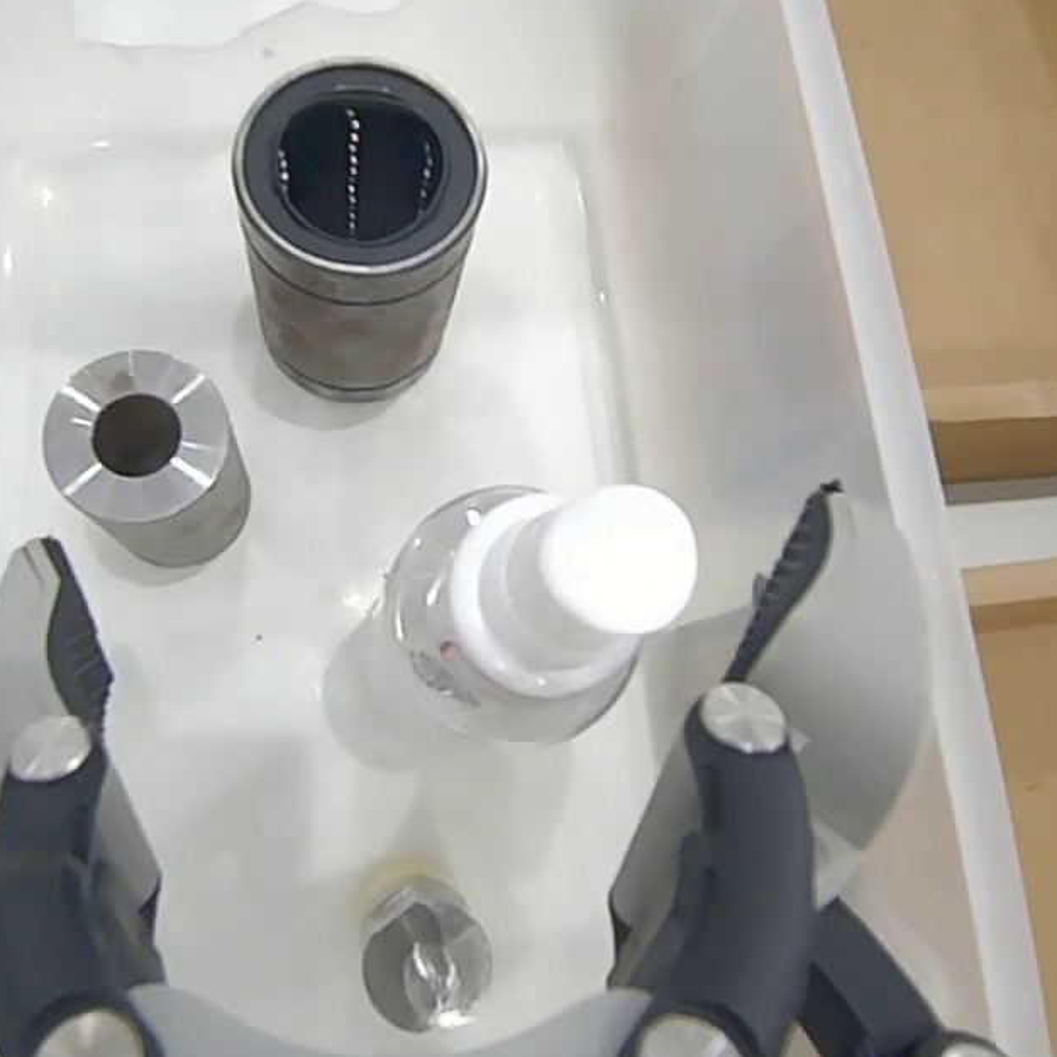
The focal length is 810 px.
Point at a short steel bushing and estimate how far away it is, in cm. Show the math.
Position in the image: (143, 483)
Endpoints: (96, 525), (215, 385)
Apparent size = sqrt((215 - 96)^2 + (525 - 385)^2) = 184 px
Actual size ≈ 3.7 cm
Distance = focal length * actual size / apparent size = 810 * 3.7 / 184 = 16.3 cm
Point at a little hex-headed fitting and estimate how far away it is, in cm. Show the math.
Position in the image: (427, 951)
Endpoints: (370, 996), (477, 921)
Apparent size = sqrt((477 - 370)^2 + (996 - 921)^2) = 131 px
Actual size ≈ 2.4 cm
Distance = focal length * actual size / apparent size = 810 * 2.4 / 131 = 14.8 cm
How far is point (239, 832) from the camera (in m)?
0.198
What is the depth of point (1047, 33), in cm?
27.4
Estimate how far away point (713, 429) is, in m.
0.188
